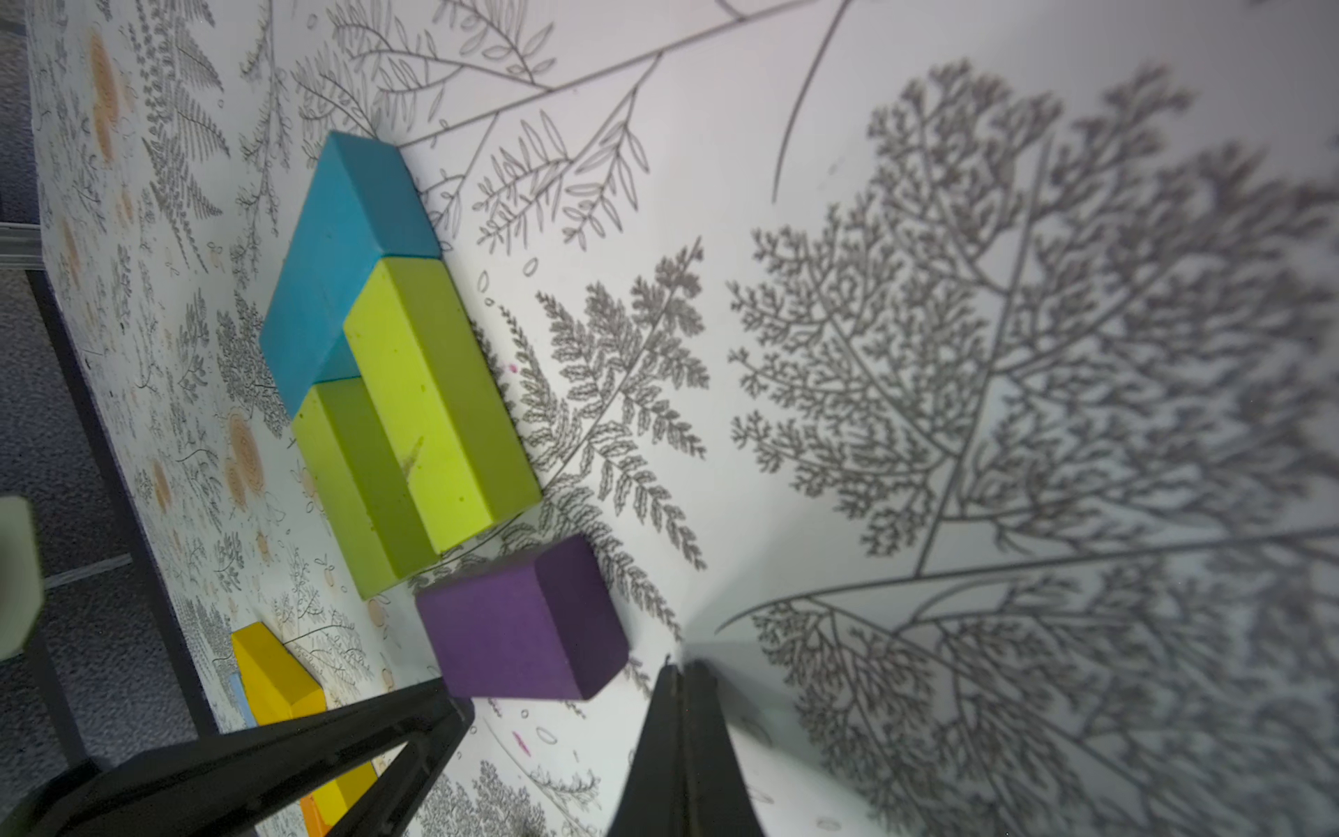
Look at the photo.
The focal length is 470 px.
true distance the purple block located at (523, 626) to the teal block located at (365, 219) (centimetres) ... 9
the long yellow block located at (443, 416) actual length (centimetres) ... 6
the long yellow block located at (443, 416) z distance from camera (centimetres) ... 10
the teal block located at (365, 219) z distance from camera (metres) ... 0.10
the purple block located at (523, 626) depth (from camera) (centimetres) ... 10
